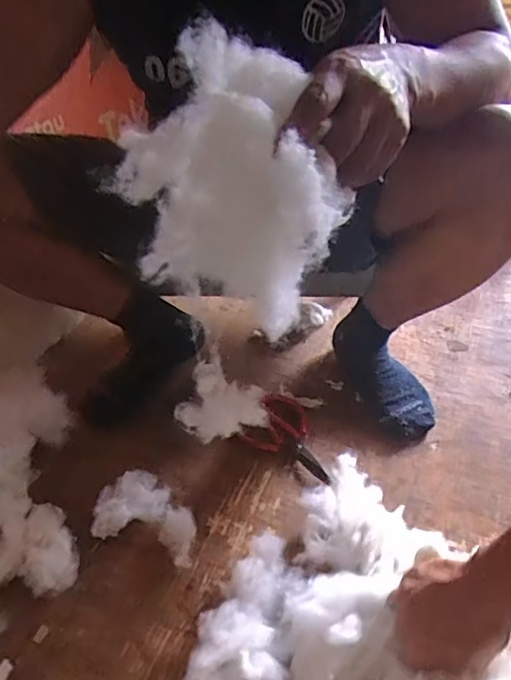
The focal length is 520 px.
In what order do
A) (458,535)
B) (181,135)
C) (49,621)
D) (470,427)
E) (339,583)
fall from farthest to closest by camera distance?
(470,427) > (458,535) > (49,621) > (339,583) > (181,135)

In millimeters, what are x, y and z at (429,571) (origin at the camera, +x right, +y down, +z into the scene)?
(160, 213, 483)

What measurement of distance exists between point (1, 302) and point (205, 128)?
0.628 metres

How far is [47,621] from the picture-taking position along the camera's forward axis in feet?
1.908

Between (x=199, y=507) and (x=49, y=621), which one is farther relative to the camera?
(x=199, y=507)

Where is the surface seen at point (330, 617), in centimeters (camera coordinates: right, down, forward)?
(7.1, 26.3, 49.6)

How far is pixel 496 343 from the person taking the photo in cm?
91.4

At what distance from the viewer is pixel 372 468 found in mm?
722

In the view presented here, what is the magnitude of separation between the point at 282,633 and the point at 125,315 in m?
0.500

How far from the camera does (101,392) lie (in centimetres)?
81.7

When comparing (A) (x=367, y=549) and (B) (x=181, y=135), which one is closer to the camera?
(B) (x=181, y=135)

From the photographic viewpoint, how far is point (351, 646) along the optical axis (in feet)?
1.582

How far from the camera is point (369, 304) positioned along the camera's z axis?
76.1 centimetres

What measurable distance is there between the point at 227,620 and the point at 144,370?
16.54 inches

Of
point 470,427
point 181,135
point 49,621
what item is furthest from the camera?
point 470,427

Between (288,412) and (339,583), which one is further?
(288,412)

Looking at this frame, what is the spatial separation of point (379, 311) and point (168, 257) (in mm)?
424

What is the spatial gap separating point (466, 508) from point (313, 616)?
0.285 m

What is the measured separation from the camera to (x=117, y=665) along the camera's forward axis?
549mm

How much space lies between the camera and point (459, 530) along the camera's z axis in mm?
650

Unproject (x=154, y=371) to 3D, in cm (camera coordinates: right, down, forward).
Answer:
(-16.2, 5.1, 83.6)

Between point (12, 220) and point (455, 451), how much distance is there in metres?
0.688

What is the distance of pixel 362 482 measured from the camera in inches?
25.90
